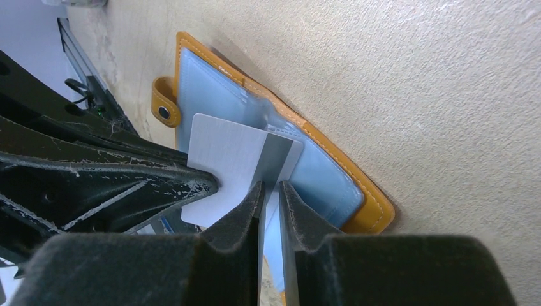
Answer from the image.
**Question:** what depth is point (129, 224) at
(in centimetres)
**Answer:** approximately 15.5 centimetres

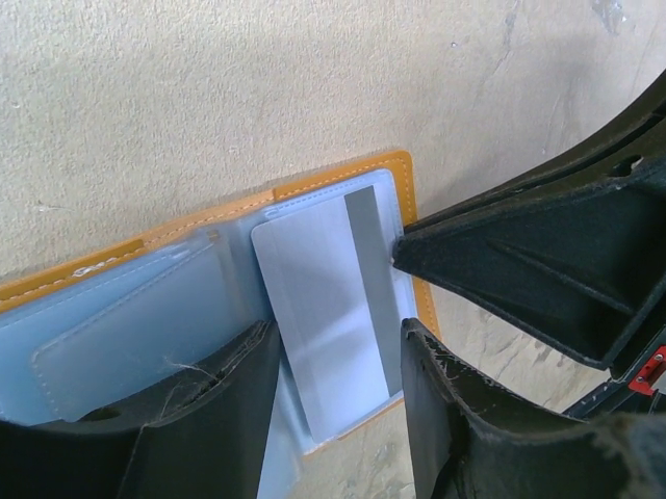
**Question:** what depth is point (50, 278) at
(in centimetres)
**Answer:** approximately 11.9 centimetres

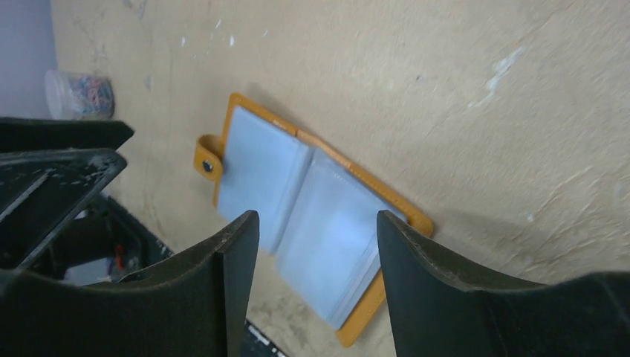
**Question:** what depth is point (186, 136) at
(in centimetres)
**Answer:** approximately 30.3 centimetres

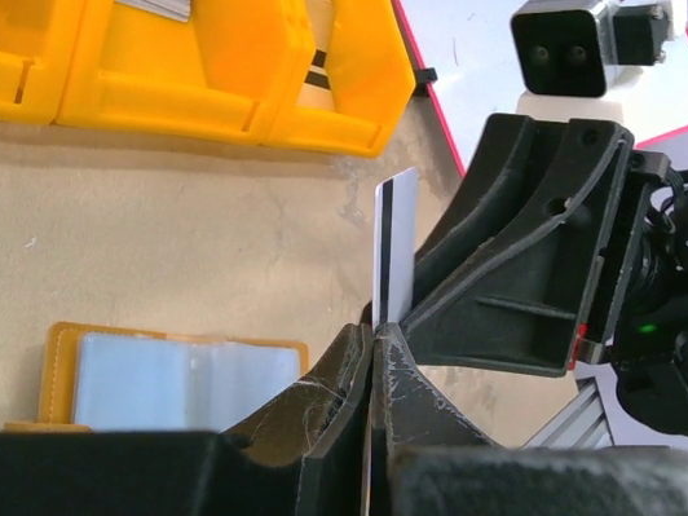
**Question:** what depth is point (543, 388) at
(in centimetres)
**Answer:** approximately 61.4 centimetres

